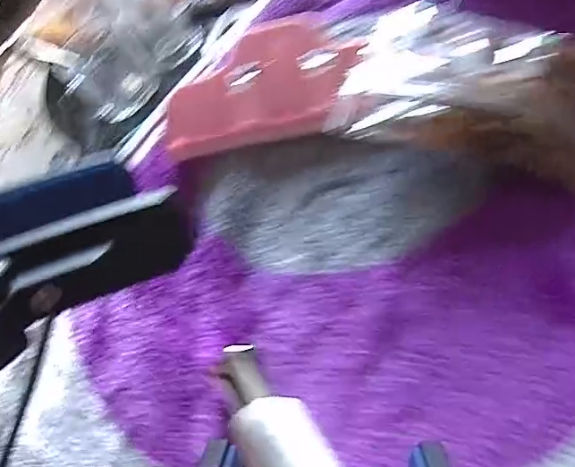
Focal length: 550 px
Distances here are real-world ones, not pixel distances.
Question: Distance from point (329, 21) to point (256, 320)? Reply in plain English.
Answer: About 139 mm, straight-line.

Question: How far is point (197, 193) from me, looking through this camera? Reply in plain English.
Answer: Looks like 199 mm.

Question: How far away from the viewer does point (39, 434) sit? Reply in plain English.
Answer: 174 mm, roughly.

Question: how far point (223, 42) from point (294, 339)
Reply in plain English.
Answer: 174 mm

Question: Kindly provide the distance between point (39, 434) and point (214, 435). Reply in plain English.
Answer: Roughly 75 mm.

Question: Which is farther from the spot the photo was taken from, point (223, 42) or point (329, 21)? Reply in plain English.
Answer: That would be point (223, 42).

